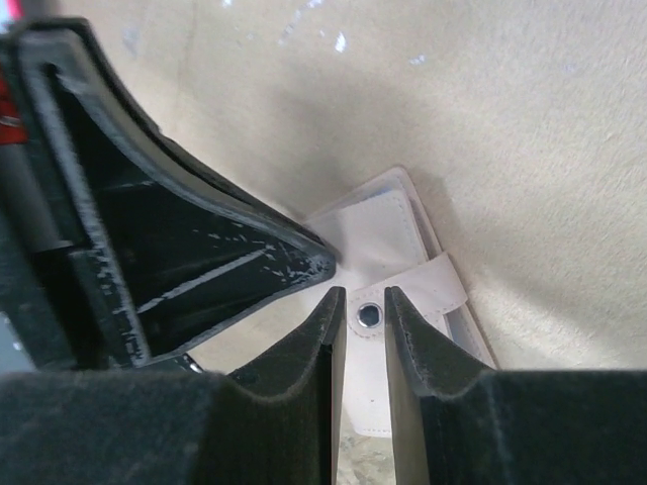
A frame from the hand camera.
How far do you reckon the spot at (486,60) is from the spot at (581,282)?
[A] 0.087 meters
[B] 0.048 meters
A
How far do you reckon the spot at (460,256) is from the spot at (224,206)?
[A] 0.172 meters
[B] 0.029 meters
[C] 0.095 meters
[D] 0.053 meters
C
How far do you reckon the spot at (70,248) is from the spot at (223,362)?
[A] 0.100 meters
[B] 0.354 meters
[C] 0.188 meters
C
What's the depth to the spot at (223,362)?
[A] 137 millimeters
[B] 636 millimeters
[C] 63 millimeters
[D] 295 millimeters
D
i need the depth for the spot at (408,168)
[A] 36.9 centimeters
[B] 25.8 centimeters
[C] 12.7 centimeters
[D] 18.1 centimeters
D
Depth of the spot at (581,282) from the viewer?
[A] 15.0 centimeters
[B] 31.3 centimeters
A
